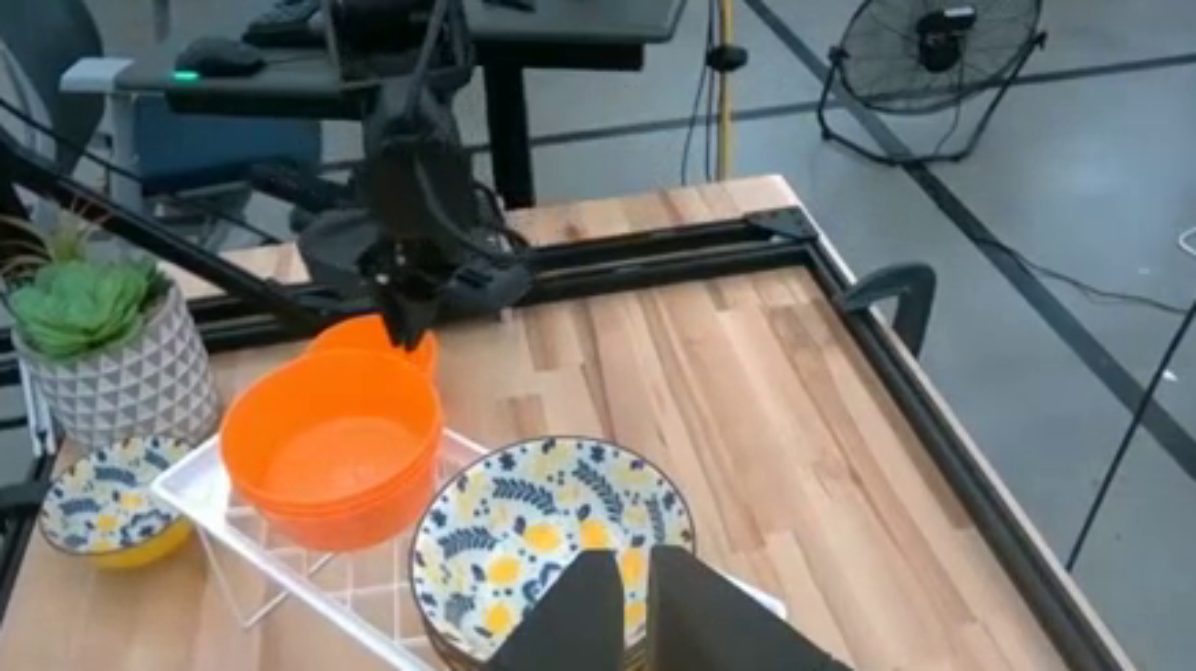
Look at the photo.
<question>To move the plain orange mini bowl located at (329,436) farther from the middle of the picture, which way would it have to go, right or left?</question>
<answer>left</answer>
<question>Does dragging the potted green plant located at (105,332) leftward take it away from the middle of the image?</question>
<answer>yes</answer>
